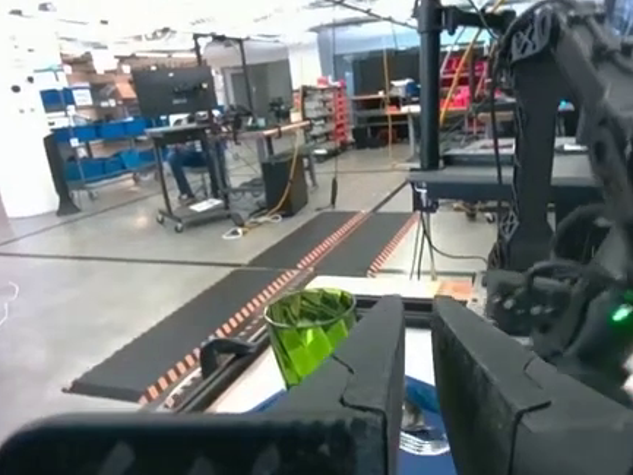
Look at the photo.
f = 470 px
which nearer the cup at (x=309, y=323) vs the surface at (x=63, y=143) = The cup at (x=309, y=323).
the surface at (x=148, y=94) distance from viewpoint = 4.42 metres.
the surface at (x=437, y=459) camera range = 0.47 metres.
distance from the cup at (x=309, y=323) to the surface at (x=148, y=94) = 4.43 metres.
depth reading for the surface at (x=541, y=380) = 0.06 metres.
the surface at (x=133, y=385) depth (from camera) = 2.31 metres.
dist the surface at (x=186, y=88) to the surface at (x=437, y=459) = 4.59 metres.
